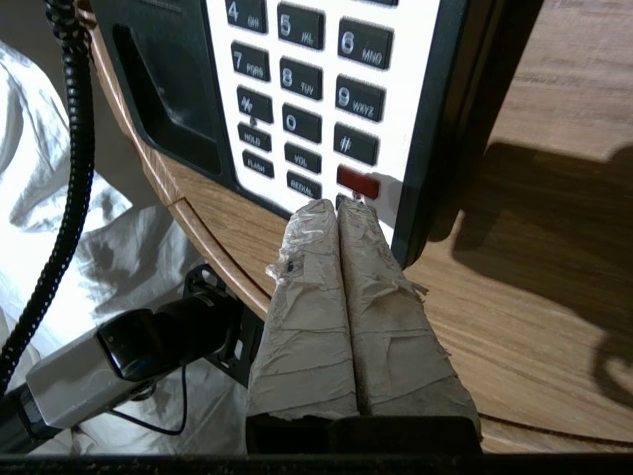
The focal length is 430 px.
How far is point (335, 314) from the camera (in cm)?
8.6
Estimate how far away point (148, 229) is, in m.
0.71
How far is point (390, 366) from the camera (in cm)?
7.7
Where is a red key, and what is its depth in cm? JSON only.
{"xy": [358, 183], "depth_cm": 13.7}
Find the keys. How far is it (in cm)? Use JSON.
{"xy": [303, 79], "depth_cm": 12.3}
